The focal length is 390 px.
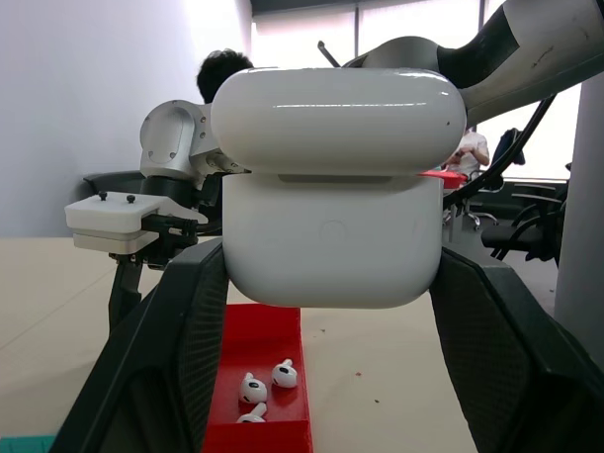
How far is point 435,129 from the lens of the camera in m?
0.074

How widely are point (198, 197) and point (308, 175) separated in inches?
9.98

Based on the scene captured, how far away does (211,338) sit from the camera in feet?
0.257

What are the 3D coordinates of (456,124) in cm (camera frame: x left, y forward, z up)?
(-3.0, 7.5, 2.0)

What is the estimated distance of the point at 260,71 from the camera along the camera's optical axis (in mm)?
78

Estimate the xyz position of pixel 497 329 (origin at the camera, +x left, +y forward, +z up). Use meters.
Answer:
(-0.033, 0.065, -0.017)

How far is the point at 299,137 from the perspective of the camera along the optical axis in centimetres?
7.5

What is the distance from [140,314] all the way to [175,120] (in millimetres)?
281

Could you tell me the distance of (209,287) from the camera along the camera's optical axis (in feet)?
0.261

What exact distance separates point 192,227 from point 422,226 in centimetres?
21.6

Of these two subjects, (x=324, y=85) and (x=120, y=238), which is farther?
(x=120, y=238)

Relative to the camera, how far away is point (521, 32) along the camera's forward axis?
252 mm

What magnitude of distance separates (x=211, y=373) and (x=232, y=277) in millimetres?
23

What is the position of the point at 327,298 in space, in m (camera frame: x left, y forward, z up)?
(-0.006, 0.089, -0.016)

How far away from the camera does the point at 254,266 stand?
0.088 meters

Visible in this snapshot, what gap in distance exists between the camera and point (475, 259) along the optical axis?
0.082 meters

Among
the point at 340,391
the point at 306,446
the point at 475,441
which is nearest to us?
the point at 475,441

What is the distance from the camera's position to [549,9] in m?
0.240

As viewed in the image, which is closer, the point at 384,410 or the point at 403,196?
the point at 403,196

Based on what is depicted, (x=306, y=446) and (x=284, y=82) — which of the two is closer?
(x=284, y=82)

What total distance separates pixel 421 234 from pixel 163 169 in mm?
260

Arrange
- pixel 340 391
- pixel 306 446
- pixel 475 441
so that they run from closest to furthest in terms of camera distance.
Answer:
pixel 475 441 → pixel 306 446 → pixel 340 391

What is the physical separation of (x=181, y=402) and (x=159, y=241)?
228 mm
